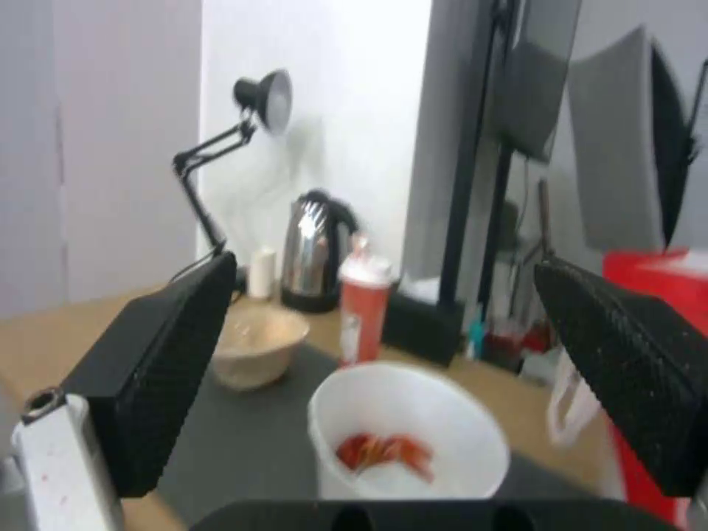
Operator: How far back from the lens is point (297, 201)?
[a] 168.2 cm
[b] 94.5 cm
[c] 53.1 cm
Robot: [b] 94.5 cm
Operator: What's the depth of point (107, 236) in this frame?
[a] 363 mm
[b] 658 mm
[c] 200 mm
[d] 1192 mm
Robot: [d] 1192 mm
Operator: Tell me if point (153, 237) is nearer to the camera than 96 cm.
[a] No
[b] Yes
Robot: [a] No
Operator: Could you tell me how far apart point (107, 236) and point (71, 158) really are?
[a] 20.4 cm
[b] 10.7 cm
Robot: [a] 20.4 cm
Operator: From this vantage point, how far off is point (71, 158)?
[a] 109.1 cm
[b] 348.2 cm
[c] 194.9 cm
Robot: [a] 109.1 cm
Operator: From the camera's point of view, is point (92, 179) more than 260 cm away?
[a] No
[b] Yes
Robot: [a] No
